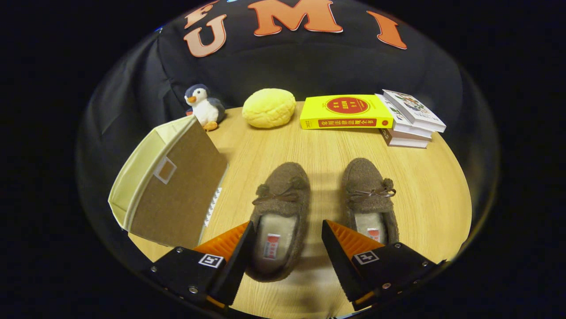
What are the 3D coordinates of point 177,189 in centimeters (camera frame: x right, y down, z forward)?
(-18.2, 4.6, 18.8)

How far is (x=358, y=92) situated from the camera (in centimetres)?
48.8

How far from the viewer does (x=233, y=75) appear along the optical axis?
540 mm

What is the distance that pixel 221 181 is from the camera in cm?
32.5

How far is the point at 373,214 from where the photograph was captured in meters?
0.154

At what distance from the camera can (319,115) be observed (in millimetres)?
376

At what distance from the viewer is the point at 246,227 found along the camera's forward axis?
0.418 feet

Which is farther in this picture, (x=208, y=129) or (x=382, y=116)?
(x=208, y=129)

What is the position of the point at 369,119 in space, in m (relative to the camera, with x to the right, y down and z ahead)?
(0.219, -0.138, 0.325)

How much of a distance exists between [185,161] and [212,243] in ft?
0.610

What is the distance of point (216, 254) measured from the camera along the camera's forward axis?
0.075 m

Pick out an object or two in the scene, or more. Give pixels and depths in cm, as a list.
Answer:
- wooden tabletop (319, 146): 35.6 cm
- closed storage box (170, 182): 17.2 cm

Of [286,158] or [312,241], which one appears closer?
[312,241]

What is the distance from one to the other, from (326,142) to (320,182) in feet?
0.436

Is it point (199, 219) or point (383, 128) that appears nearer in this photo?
point (199, 219)

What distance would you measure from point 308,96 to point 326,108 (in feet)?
0.765

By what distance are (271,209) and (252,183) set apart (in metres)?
0.157

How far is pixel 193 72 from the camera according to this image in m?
0.531
